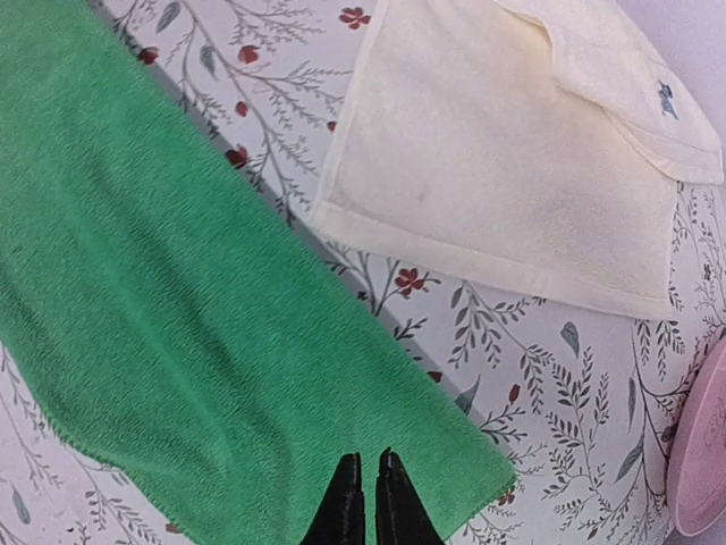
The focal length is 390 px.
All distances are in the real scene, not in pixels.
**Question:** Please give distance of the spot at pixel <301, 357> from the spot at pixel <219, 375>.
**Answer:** 3.6 cm

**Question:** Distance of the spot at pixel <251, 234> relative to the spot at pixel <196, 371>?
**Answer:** 6.2 cm

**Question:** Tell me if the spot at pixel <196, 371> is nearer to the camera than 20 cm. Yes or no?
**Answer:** yes

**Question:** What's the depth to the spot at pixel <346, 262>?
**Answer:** 17.2 cm

